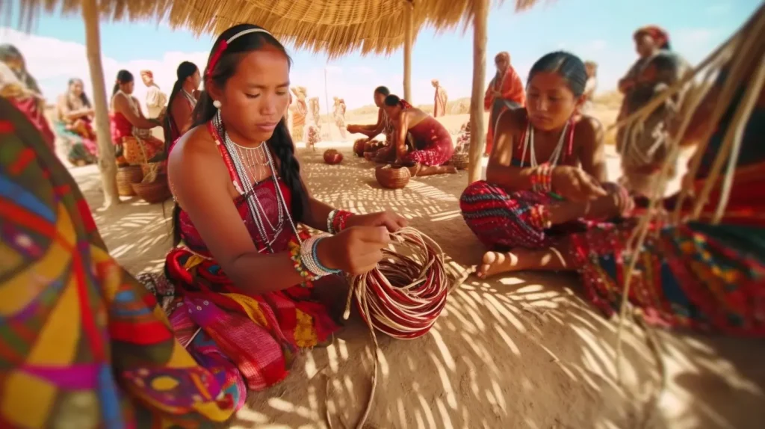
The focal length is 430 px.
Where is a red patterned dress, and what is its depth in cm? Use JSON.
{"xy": [239, 314], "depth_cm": 92.6}
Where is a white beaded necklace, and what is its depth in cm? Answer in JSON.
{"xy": [251, 187], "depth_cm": 99.4}
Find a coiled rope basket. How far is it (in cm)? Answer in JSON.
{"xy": [400, 294], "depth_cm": 99.0}
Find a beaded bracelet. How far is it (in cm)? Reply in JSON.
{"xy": [299, 262], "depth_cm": 80.8}
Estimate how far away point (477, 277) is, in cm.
126.4
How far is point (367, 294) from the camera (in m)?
0.981
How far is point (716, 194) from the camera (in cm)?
43.9
